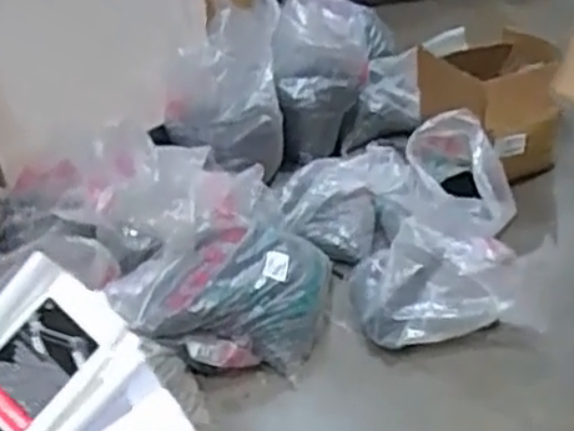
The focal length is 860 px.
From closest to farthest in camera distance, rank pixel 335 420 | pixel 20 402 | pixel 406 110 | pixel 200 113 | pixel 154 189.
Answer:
pixel 20 402, pixel 335 420, pixel 154 189, pixel 200 113, pixel 406 110

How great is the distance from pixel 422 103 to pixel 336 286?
0.726 meters

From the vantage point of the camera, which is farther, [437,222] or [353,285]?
[353,285]

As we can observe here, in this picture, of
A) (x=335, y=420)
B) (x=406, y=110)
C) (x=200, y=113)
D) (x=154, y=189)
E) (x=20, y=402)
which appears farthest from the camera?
(x=406, y=110)

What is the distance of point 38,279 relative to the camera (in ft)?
1.291

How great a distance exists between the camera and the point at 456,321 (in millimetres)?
1615

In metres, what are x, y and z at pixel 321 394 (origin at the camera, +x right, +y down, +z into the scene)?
(0.064, 0.328, 1.588)

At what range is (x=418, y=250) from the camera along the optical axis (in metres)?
1.620

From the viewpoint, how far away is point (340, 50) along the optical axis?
220.7 cm

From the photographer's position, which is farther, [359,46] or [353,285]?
[359,46]

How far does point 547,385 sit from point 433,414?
208mm

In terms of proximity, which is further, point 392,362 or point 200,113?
point 200,113

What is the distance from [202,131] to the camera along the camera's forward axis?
6.762 feet

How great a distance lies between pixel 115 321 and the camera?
0.397 metres

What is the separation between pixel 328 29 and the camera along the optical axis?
2.191m

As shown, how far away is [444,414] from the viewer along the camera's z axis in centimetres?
151.9

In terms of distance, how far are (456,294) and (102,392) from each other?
1.289 m

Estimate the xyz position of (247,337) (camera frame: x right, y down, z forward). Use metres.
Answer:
(-0.071, 0.224, 1.595)

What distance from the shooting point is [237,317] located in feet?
5.175

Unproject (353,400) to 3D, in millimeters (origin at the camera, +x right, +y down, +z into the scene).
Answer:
(122, 336, 1565)

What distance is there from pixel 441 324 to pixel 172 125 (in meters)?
0.842

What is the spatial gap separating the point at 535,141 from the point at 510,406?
32.52 inches

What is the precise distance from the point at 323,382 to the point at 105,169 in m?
0.595
